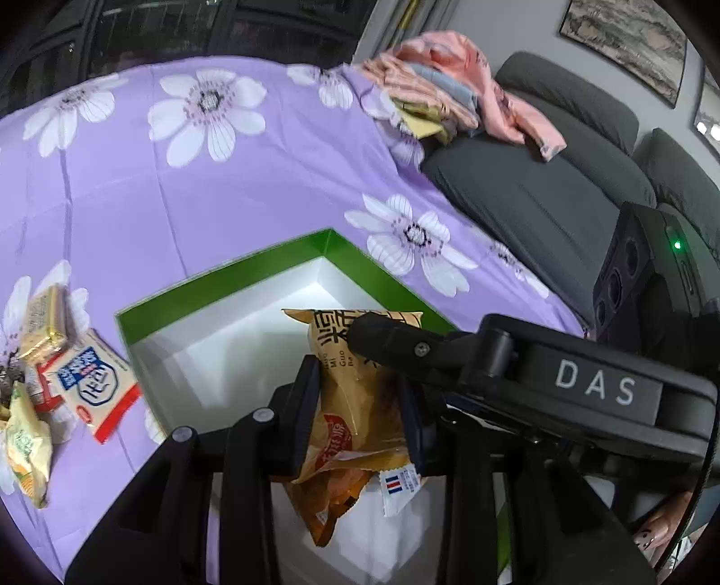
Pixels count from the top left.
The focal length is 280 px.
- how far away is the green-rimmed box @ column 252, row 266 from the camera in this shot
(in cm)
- It's about 19.9 cm away.
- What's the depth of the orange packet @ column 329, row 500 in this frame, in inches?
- About 4.8 in.
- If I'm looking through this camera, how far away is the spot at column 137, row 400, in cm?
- 14.6 cm.
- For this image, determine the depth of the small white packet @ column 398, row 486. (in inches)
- Its depth is about 5.4 in.
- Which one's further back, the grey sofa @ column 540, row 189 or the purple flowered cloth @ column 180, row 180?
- I think the grey sofa.
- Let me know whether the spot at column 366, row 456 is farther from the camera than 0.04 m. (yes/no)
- yes
